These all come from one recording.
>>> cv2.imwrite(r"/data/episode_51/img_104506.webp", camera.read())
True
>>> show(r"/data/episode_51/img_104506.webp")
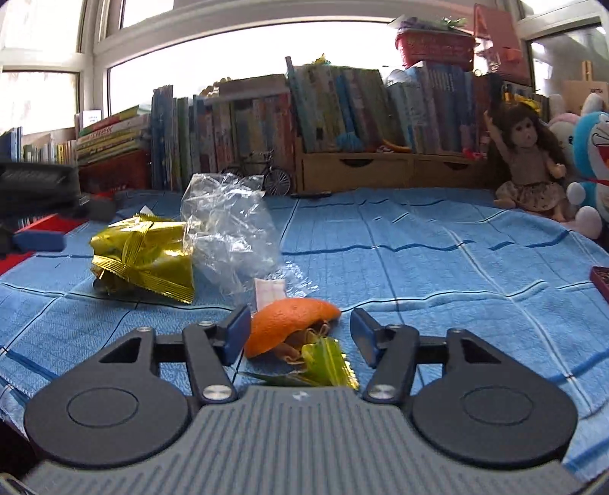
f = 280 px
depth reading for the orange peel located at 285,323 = 17 cm
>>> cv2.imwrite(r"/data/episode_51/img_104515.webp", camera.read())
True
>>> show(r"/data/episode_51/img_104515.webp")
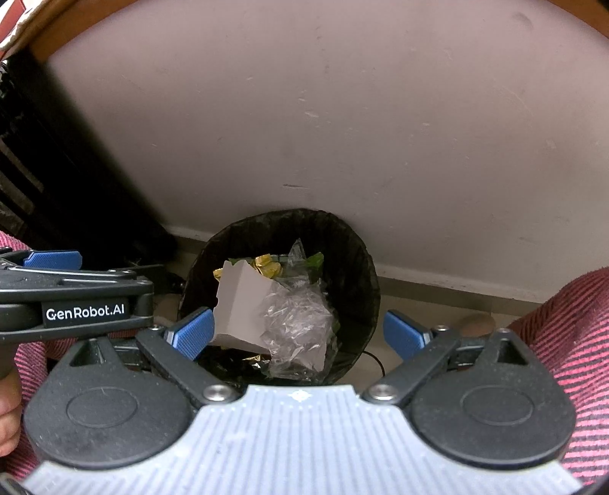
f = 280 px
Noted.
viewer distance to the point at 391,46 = 18 cm
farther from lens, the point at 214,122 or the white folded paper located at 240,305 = the white folded paper located at 240,305
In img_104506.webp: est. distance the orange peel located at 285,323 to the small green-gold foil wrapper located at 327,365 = 4 cm
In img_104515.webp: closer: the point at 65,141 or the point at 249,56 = the point at 249,56
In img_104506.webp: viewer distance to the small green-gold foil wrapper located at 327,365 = 14 cm
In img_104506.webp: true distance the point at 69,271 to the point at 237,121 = 50 cm
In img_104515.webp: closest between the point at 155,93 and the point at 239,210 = the point at 155,93
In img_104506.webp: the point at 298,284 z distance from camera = 25 cm
